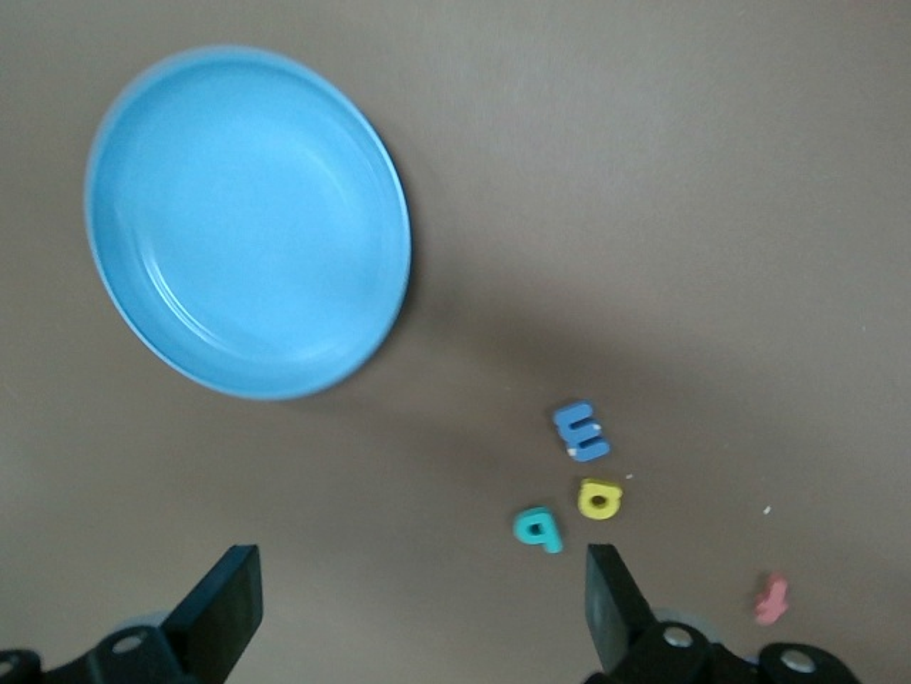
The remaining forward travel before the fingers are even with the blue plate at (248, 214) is 18.0 centimeters.
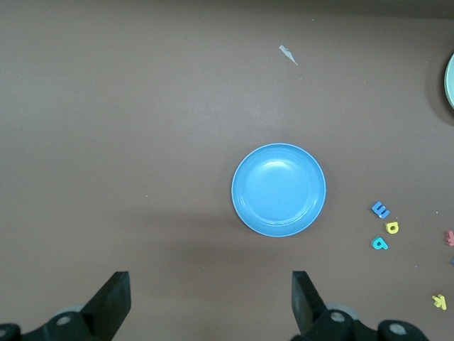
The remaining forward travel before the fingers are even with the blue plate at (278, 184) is 42.8 centimeters.
